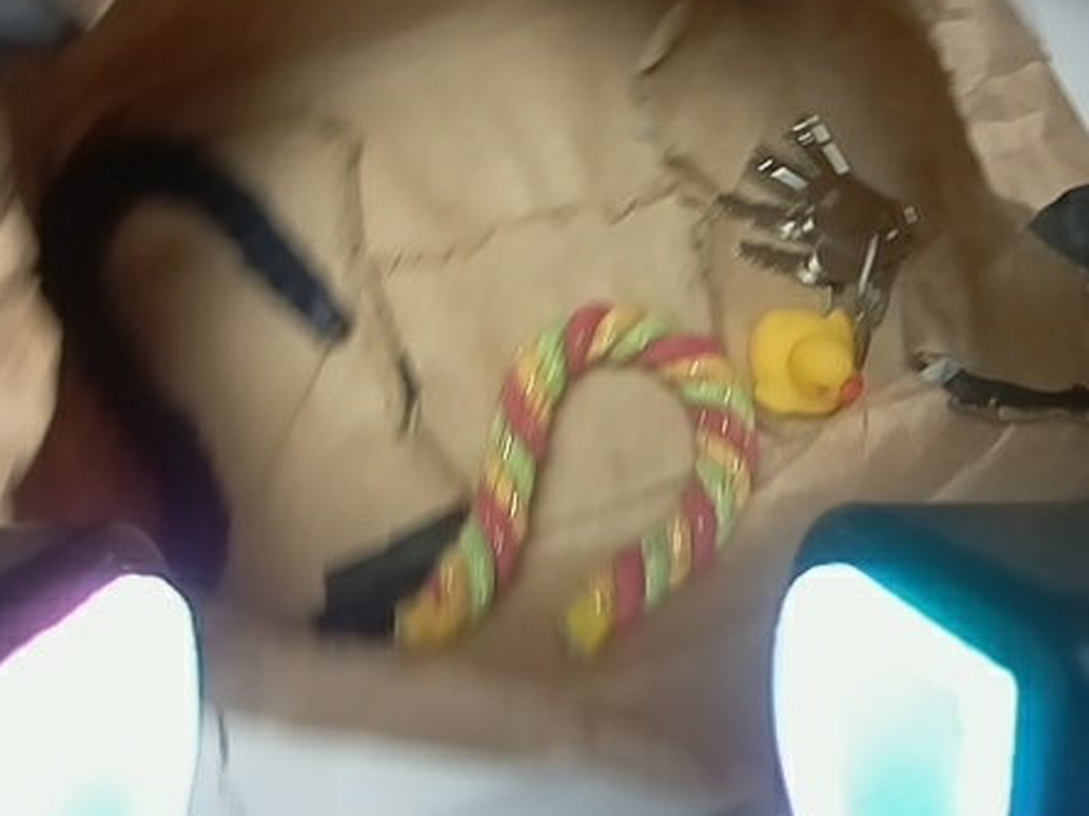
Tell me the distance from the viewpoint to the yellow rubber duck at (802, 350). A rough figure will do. ~24 cm
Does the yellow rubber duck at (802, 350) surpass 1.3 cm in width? yep
